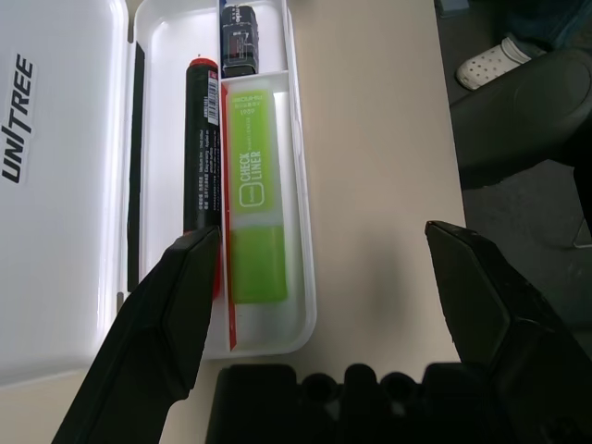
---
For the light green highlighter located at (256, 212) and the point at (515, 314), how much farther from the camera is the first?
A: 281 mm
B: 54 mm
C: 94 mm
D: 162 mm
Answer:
C
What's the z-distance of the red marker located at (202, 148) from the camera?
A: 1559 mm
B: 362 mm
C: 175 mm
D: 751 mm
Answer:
C
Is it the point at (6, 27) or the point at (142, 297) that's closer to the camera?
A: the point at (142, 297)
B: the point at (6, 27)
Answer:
A
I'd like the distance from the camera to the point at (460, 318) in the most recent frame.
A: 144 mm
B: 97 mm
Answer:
B
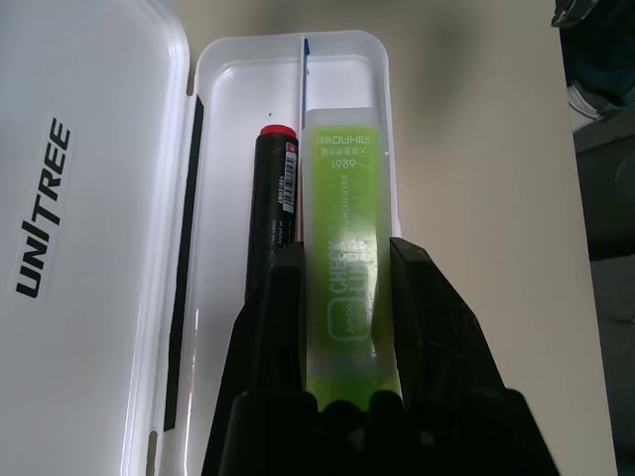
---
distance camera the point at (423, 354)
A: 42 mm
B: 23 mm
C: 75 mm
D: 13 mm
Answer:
C
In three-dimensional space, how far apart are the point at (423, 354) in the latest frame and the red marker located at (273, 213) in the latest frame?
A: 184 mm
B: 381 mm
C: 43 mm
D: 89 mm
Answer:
D
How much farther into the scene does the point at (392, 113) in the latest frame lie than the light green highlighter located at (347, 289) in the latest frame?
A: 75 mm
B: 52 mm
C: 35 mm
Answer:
A
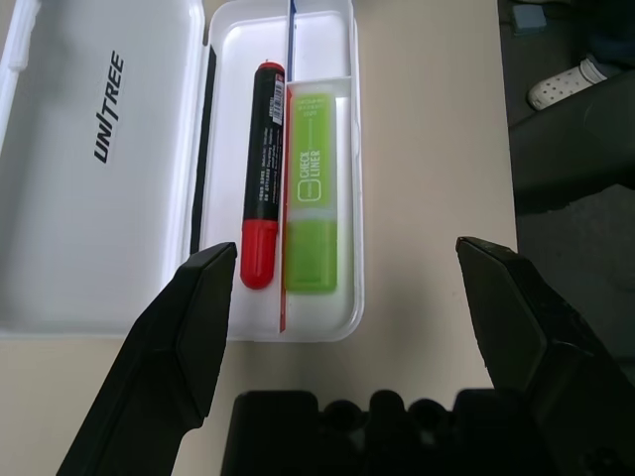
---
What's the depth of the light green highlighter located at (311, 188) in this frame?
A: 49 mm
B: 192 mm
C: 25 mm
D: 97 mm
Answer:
B
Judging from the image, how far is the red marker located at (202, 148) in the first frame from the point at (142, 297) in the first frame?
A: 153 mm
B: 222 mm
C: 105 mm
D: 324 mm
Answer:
C
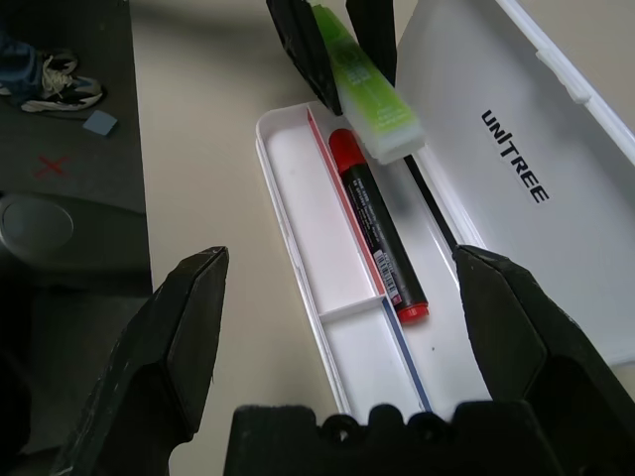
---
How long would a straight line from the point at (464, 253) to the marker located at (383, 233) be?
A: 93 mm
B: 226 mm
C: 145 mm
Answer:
A
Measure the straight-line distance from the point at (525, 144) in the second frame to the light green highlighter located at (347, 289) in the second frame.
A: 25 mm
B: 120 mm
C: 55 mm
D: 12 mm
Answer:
B
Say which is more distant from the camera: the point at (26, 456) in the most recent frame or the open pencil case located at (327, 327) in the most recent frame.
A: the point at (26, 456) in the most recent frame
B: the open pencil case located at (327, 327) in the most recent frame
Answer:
A
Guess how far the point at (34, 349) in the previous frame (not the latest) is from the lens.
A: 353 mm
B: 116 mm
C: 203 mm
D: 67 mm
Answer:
C
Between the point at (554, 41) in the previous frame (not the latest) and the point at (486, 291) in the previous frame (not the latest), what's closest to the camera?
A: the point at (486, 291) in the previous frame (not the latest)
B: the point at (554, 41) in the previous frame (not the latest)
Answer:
A
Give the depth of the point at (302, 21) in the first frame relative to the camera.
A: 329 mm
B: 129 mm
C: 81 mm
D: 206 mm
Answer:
D
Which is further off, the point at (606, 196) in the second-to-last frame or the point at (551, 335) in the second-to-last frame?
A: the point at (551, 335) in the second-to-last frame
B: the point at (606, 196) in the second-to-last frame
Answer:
B
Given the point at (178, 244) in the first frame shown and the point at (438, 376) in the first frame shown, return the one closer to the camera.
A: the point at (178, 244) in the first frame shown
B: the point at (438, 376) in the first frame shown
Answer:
B
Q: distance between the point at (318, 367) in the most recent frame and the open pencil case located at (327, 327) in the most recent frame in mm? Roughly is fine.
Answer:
20 mm
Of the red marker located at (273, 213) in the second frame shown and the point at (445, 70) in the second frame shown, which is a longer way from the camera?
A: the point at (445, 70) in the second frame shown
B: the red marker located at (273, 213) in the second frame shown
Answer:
A
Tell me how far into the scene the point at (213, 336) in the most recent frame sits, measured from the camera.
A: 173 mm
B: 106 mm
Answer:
B
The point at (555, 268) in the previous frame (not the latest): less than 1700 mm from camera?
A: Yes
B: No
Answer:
A
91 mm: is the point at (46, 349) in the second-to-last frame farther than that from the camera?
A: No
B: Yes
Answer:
B
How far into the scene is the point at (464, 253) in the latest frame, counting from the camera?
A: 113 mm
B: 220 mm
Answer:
A
